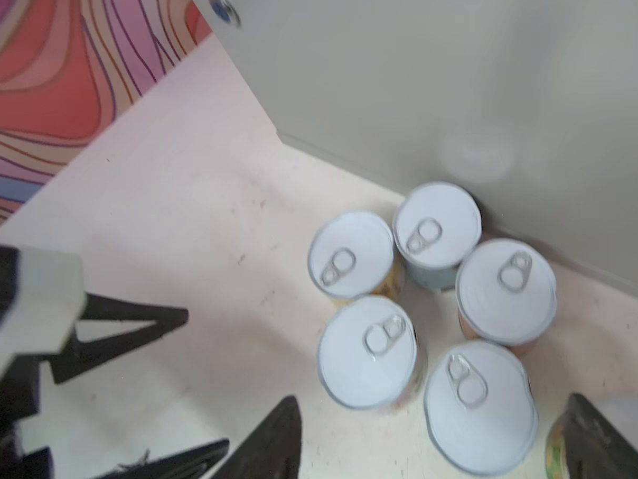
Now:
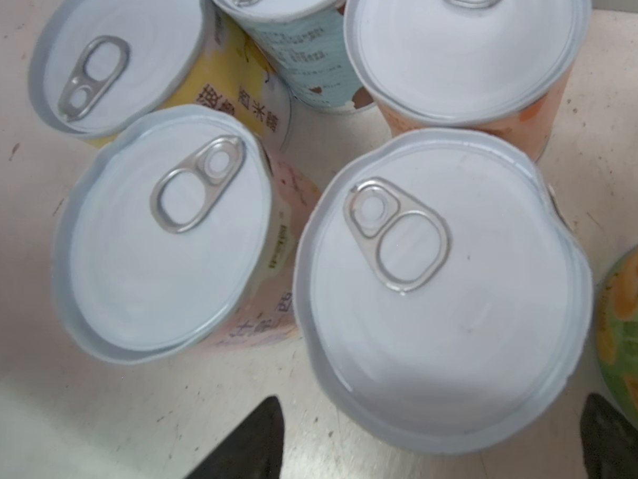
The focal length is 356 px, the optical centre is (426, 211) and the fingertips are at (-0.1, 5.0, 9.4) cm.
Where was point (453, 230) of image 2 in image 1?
[489, 387]
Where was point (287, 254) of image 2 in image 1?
[412, 375]
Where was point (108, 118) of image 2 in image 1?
[343, 290]
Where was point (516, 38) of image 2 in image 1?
[526, 310]
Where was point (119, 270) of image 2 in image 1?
[343, 365]
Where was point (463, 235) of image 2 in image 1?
[493, 390]
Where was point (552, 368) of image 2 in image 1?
[518, 453]
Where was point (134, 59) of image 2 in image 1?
[357, 264]
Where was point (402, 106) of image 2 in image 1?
[475, 325]
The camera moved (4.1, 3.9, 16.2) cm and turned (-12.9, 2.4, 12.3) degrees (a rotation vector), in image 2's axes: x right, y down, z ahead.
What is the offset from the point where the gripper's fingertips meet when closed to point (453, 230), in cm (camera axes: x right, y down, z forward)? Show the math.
Match in image 1: (489, 387)
Lens distortion: small, but non-square pixels can throw off triangulation
Estimated depth ≈ 9.3 cm
Right of the camera = (x − centre x) × depth / focal length = (453 − 426) × 9.3 / 356 = 0.7 cm
Down from the camera = (y − centre y) × depth / focal length = (230 − 211) × 9.3 / 356 = 0.5 cm
Offset = (right, down, depth) − fingertips = (0.7, 0.5, 9.3) − (-0.1, 5.0, 9.4) = (0.8, -4.5, -0.1) cm
Is that point where the fingertips would close? no
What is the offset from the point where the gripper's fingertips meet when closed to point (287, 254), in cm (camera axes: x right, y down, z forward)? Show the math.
Match in image 1: (412, 375)
Lens distortion: small
With the camera's turn undone = (412, 375) rotated by (12.9, -2.4, -12.3) degrees = (423, 287)
Disparity in x = 423 − 287 = 136 px
Pixels from centre = 423 − 426 = -3 px
Depth = (focal length × move right − pixels from centre × move ahead) / disparity = (356 × 4.1 − (-3) × 16.2) / 136 = (1459.6 − (-48.6)) / 136 = 1508.2 / 136 = 11.1 cm
Right of the camera = (x − centre x) × depth / focal length = (287 − 426) × 11.1 / 356 = -4.3 cm
Down from the camera = (y − centre y) × depth / focal length = (254 − 211) × 11.1 / 356 = 1.3 cm
Offset = (right, down, depth) − fingertips = (-4.3, 1.3, 11.1) − (-0.1, 5.0, 9.4) = (-4.2, -3.7, 1.7) cm
Is that point where the fingertips would close? no
